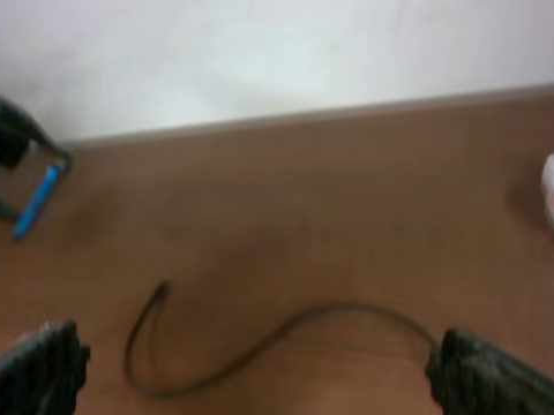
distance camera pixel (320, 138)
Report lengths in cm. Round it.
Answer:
The camera is 57 centimetres from pixel (320, 138).
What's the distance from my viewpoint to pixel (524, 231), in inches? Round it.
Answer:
I'd estimate 14 inches.
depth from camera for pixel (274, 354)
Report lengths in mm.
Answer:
Close to 327 millimetres.
